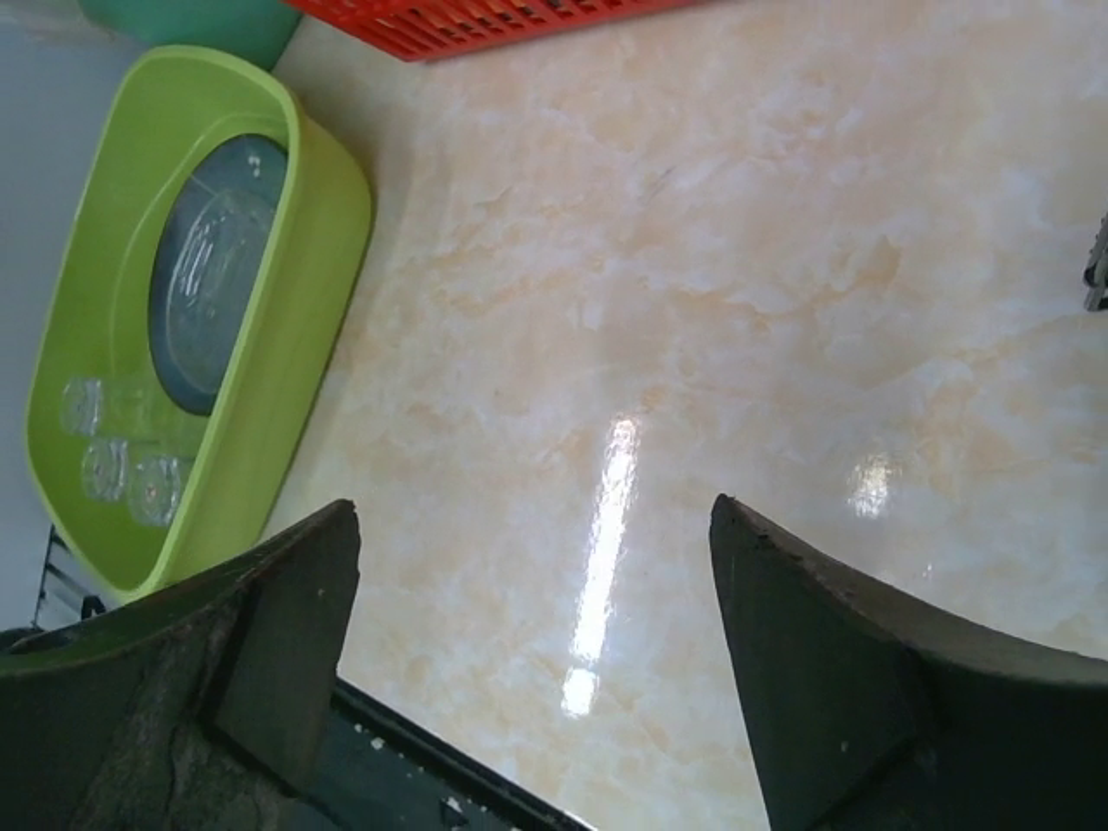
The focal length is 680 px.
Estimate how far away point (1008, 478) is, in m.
0.241
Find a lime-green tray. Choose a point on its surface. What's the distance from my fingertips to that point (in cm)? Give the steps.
Where the fingertips would meet: pixel (536, 513), depth ≈ 14.9 cm
Lime-green tray: pixel (186, 99), depth ≈ 52.1 cm
Forward = object depth - fingertip depth = 52.1 - 14.9 = 37.2 cm
Right of the fingertips ≈ -28.2 cm
Down from the fingertips ≈ -27.0 cm
Distance = √(forward² + right² + down²) = √(37.2² + (-28.2)² + (-27.0)²) = 53.9 cm
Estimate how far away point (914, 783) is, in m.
0.069
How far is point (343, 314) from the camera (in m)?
0.455
